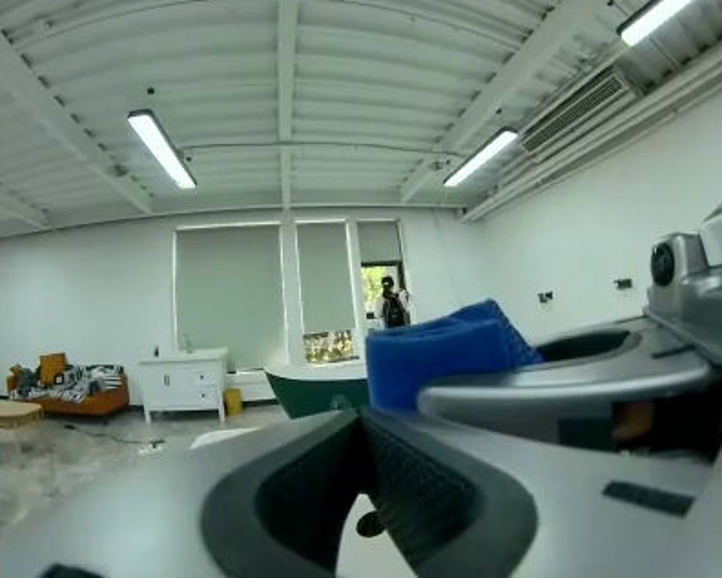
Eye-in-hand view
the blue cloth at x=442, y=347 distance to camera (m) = 0.1
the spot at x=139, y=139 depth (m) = 2.0
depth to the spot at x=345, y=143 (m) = 2.5
